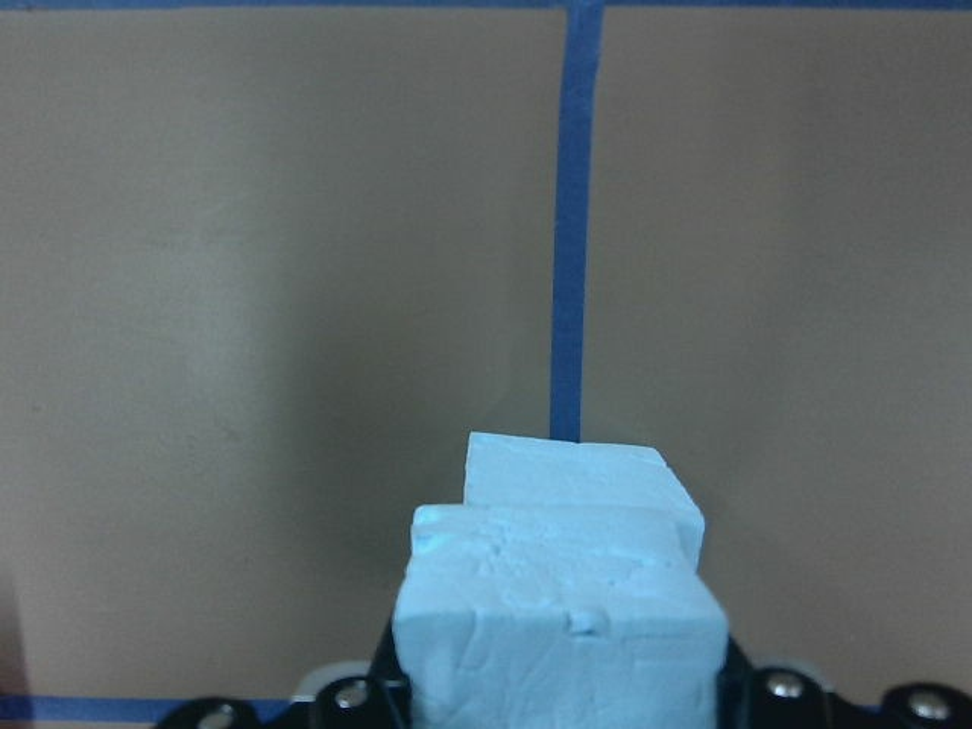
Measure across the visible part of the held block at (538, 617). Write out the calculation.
Real span ~ 5.9 cm
Edges: (394, 617), (723, 617)
Apparent span = 723 - 394 = 329 px
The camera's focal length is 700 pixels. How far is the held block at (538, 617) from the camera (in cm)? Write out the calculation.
Distance = focal length * real span / apparent span = 700 * 5.9 / 329 = 12.6 cm
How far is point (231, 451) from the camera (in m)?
0.232
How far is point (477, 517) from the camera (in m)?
0.167
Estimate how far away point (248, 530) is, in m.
0.238
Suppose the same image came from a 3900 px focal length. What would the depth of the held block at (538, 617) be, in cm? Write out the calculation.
Distance = focal length * real span / apparent span = 3900 * 5.9 / 329 = 69.9 cm
